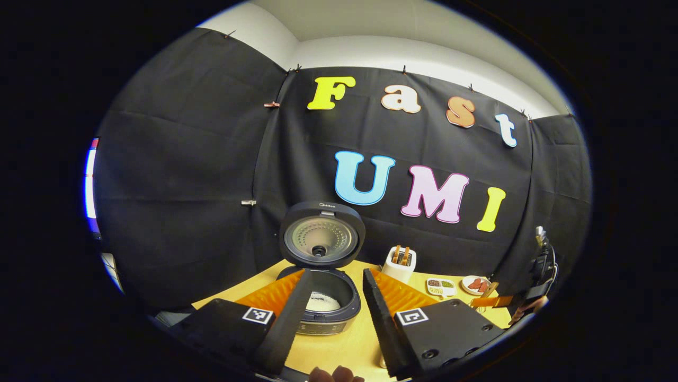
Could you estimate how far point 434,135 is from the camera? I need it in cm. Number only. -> 77.3
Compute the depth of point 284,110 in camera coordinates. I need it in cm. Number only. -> 97.6
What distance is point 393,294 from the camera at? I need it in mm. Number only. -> 92
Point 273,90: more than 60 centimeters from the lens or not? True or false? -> true
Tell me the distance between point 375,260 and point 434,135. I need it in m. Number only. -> 0.874
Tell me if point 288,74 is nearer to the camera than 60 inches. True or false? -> true
